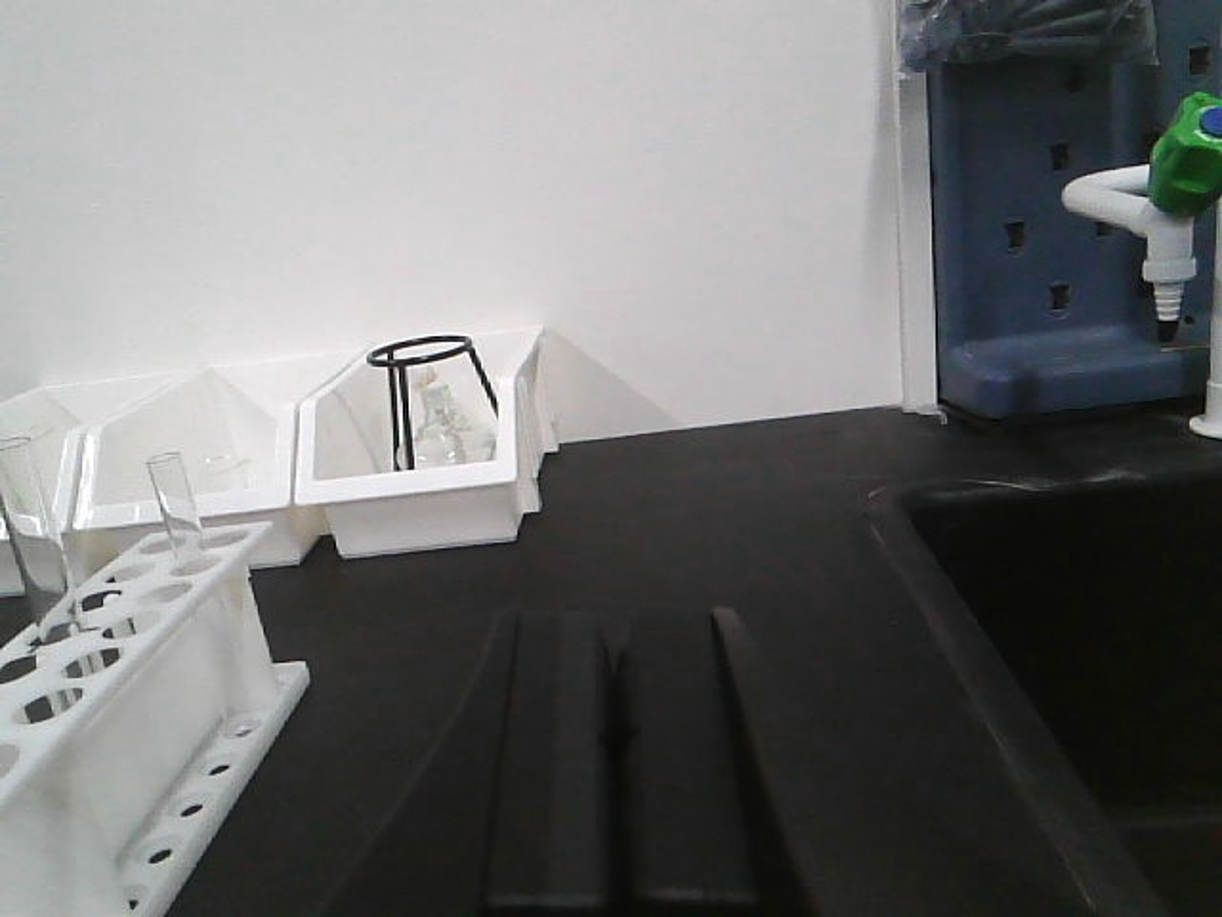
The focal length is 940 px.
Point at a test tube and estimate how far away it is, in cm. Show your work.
Location: (167, 472)
Edge pixels: (162, 453), (192, 556)
Size in the image = sqrt((192 - 162)^2 + (556 - 453)^2) = 107 px
Physical size ≈ 5.4 cm
Distance = focal length * physical size / size in the image = 940 * 5.4 / 107 = 47.4 cm
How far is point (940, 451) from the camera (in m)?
0.722
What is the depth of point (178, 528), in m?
0.450
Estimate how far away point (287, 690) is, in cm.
49.7
